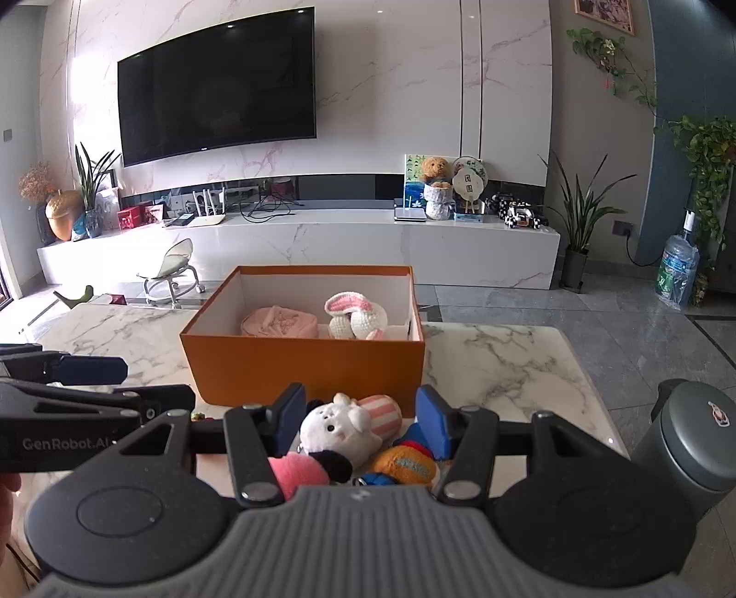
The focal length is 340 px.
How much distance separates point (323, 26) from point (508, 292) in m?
1.64

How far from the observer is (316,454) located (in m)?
0.32

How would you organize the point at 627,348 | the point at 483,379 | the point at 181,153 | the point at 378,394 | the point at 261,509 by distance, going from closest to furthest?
the point at 261,509
the point at 378,394
the point at 483,379
the point at 627,348
the point at 181,153

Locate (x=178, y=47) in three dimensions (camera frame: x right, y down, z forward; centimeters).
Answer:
(-97.5, -138.6, 121.7)

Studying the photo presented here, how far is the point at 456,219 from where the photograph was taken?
1.58 m

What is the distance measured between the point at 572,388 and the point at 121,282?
2.28 meters

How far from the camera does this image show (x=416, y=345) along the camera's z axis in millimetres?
368

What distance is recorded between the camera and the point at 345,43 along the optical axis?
4.349ft

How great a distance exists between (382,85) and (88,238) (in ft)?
6.72

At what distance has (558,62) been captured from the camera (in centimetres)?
125.4

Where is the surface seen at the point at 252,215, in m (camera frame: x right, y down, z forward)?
(-0.589, -0.502, 1.717)

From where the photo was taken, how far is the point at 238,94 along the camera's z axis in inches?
54.22

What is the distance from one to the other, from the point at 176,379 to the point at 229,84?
5.077 ft

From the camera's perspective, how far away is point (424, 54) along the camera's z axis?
132.5 cm

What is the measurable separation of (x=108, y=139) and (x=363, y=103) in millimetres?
1671

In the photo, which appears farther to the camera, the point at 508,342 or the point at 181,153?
the point at 181,153

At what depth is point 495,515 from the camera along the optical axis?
0.163 feet

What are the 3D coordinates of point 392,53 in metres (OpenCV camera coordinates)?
(0.140, -1.254, 1.339)

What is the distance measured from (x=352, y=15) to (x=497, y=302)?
160.1 cm

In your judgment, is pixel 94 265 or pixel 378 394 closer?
pixel 378 394

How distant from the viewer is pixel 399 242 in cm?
157.1

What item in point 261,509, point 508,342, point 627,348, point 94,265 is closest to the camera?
point 261,509

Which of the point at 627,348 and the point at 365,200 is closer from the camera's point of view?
the point at 627,348
